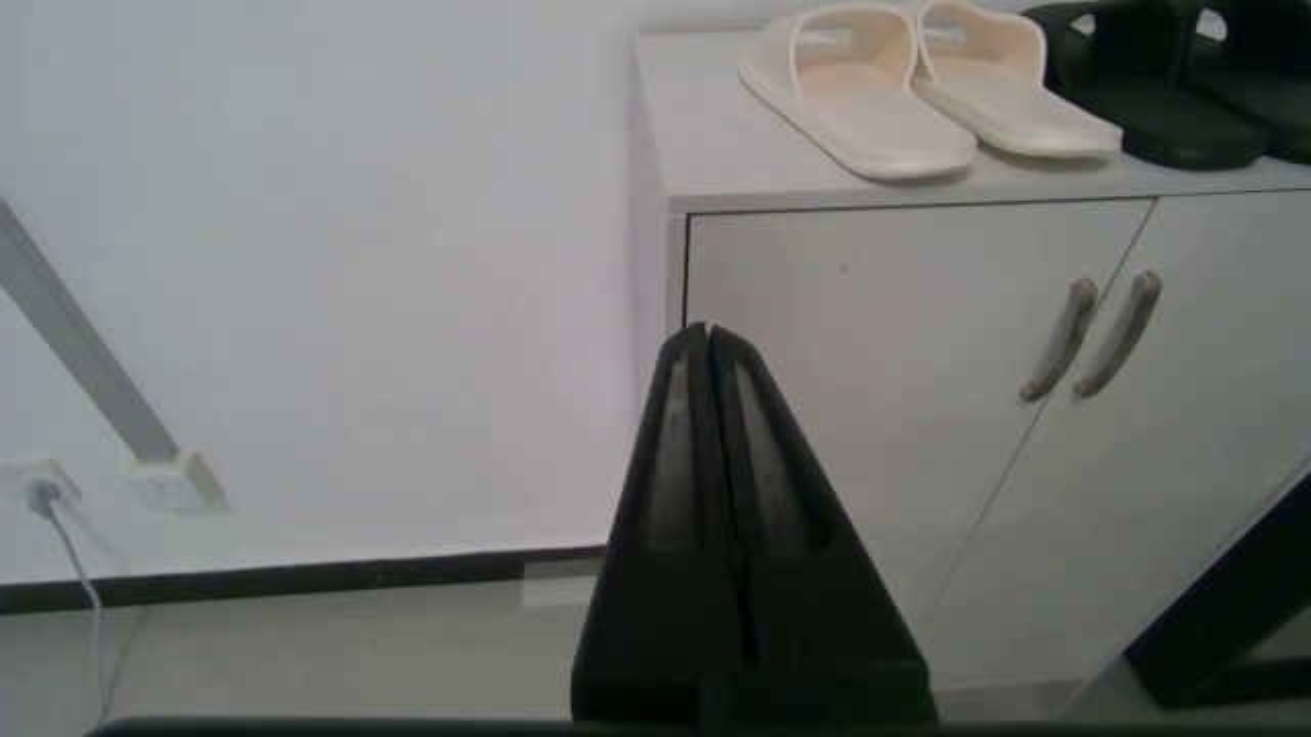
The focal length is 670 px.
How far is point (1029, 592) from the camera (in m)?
0.559
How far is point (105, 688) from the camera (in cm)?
79.0
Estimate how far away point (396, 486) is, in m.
0.763
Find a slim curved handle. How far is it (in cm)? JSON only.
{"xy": [1144, 295], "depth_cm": 34.1}
